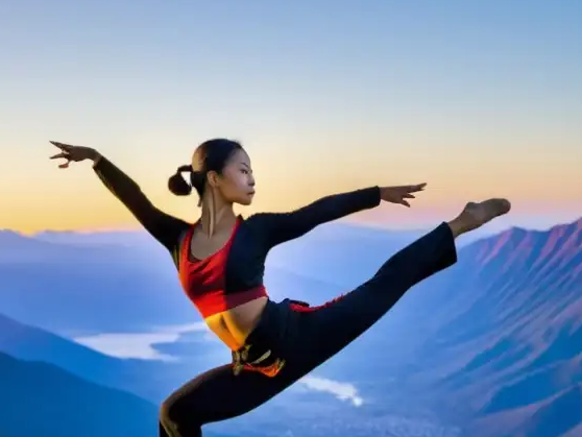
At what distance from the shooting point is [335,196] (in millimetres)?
6673

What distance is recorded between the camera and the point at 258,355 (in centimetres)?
637

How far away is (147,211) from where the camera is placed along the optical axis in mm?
6915

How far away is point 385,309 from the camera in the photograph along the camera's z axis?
6493 mm

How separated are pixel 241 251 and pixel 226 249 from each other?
13cm

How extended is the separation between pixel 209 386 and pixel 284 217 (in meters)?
1.85

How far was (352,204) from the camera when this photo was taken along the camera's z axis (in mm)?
6645

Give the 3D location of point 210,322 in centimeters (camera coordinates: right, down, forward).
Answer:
(-71, 93, 640)

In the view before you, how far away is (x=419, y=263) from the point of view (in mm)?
6571

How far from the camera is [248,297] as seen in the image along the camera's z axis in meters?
6.23

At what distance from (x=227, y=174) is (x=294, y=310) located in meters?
1.36

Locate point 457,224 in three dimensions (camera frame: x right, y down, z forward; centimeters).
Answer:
(153, 6, 664)

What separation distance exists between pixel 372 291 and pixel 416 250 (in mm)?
556

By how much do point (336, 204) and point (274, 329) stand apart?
49.4 inches

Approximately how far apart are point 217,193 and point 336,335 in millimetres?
1654

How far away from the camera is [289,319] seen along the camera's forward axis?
21.0 ft

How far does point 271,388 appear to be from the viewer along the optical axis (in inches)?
266

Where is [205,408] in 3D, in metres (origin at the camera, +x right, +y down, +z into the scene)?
(-0.82, 1.85, 6.97)
